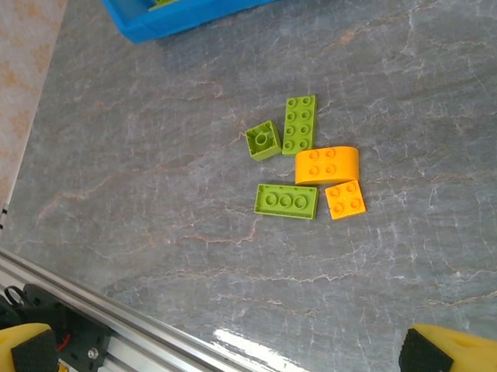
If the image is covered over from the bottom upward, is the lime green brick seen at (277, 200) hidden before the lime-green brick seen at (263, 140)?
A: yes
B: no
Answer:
A
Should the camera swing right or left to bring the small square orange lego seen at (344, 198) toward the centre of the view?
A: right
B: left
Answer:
A
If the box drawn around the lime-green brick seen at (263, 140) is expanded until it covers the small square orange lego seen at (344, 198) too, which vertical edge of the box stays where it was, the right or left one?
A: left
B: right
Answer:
A
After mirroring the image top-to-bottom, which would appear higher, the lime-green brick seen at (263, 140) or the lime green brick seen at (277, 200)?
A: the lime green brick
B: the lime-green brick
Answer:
A
